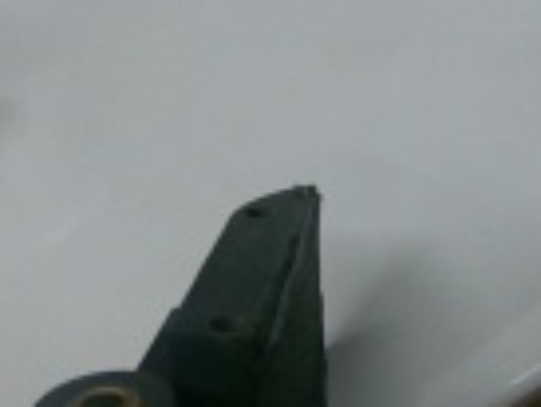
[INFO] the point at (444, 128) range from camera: 11 cm
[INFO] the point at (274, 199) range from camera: 10 cm
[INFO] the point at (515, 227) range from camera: 9 cm
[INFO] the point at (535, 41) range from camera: 11 cm
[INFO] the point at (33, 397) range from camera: 12 cm
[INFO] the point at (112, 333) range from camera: 13 cm
